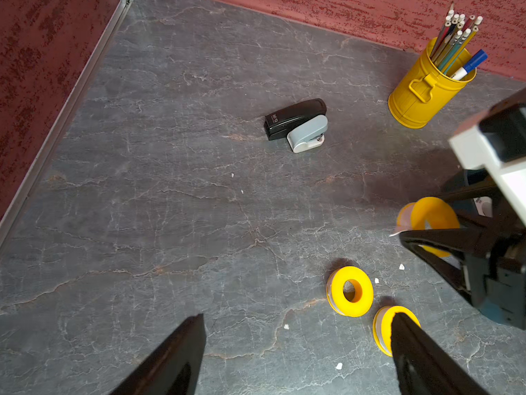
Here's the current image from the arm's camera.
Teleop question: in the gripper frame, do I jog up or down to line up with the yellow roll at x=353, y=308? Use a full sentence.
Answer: For pointing at the yellow roll at x=353, y=308, the required vertical shift in the tool frame is down.
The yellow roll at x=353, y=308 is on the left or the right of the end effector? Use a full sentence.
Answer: To line up with the yellow roll at x=353, y=308, the gripper must shift right.
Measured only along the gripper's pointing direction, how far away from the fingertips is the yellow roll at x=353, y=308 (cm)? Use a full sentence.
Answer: The fingertips would come level with the yellow roll at x=353, y=308 after a forward move of 14.1 centimetres.
